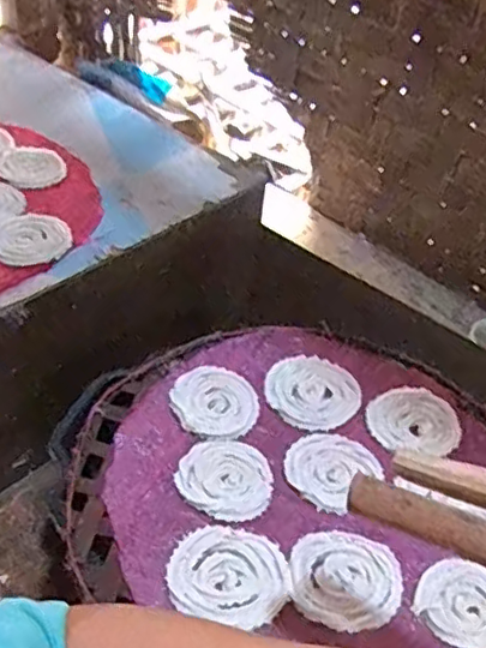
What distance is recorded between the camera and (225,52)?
1517mm

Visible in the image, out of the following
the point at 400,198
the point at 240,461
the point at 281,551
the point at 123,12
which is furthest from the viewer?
the point at 123,12

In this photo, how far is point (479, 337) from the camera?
2.832 feet

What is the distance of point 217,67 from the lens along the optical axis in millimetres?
1373

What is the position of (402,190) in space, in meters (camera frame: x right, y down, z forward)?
(0.213, -0.176, 0.956)

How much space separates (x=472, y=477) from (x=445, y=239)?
66.0 cm

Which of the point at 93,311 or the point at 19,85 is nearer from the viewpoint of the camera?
the point at 93,311

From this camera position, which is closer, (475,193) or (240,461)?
(240,461)

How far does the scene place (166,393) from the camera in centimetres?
59.6

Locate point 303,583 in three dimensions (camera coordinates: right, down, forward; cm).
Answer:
(4.3, 18.5, 47.2)

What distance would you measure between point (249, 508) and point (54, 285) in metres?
0.30

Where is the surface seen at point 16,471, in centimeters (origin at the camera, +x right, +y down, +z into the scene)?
(-25.6, 16.6, 75.2)

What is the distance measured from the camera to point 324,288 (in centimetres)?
86.4

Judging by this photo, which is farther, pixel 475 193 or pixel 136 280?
pixel 475 193

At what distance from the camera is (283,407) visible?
0.60m

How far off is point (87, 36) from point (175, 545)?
1.15 metres

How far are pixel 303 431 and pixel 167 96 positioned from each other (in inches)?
34.79

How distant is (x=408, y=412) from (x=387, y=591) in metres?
0.18

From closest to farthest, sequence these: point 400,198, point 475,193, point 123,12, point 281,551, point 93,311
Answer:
point 281,551, point 93,311, point 475,193, point 400,198, point 123,12

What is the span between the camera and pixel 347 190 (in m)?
1.03

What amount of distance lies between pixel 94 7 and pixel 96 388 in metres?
0.96

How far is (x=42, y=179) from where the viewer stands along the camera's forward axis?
2.615 feet

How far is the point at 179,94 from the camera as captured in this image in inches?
50.67
